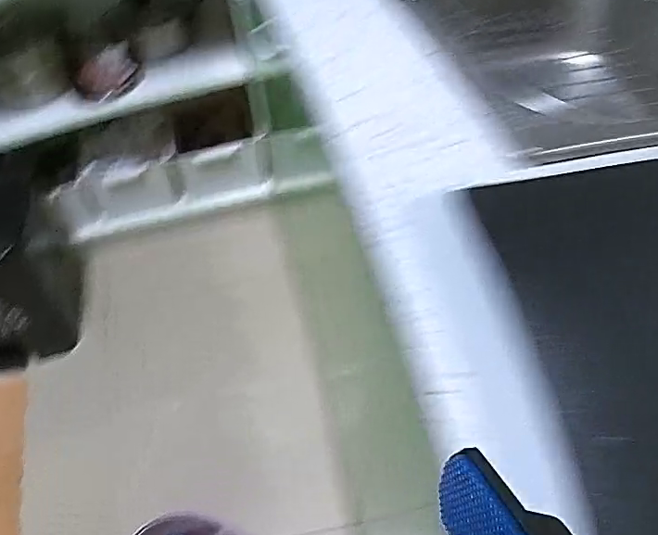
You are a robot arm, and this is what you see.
Please tell me the depth of point (476, 486) as seen from the camera. Roughly is fine. Use a full sentence.
Point (476, 486) lies at roughly 10 cm from the camera.
Say which is nearer to the lens: point (210, 111) or point (245, 340). Use a full sentence.
Comparing point (210, 111) with point (245, 340), the nearer to the camera is point (245, 340).
What depth does the camera see point (231, 31) at? Roughly is fine. Use a full sentence.
The distance from the camera to point (231, 31) is 121 cm.
